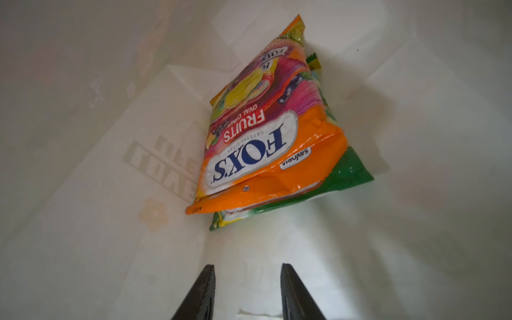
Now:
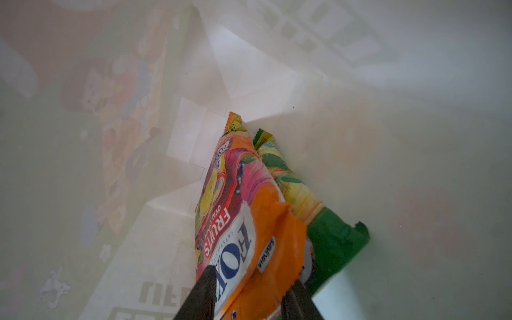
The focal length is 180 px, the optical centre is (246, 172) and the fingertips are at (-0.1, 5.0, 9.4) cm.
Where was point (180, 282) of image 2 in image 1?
[188, 152]
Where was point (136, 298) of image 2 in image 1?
[153, 144]
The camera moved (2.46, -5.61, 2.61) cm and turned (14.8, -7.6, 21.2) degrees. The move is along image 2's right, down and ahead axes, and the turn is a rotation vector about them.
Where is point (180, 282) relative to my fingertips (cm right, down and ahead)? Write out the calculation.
Match in image 1: (188, 152)
Lens distortion: small, but non-square pixels can throw off triangulation
Estimated depth: about 19.1 cm
Right of the camera: about -7.0 cm
Down from the camera: about 10.9 cm
From the fingertips = (right, down, depth) - fingertips = (-7.0, 10.9, 19.1) - (-0.1, 5.0, 9.4) = (-6.9, 5.9, 9.7) cm
Would the fingertips close on that exact spot? no
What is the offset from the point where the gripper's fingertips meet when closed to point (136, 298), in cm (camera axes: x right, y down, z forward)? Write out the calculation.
Match in image 1: (153, 144)
Lens distortion: small, but non-square pixels can throw off triangulation
Estimated depth: about 16.4 cm
Right of the camera: about -10.0 cm
Down from the camera: about 10.7 cm
From the fingertips = (right, down, depth) - fingertips = (-10.0, 10.7, 16.4) - (-0.1, 5.0, 9.4) = (-9.9, 5.7, 7.0) cm
Would the fingertips close on that exact spot? no
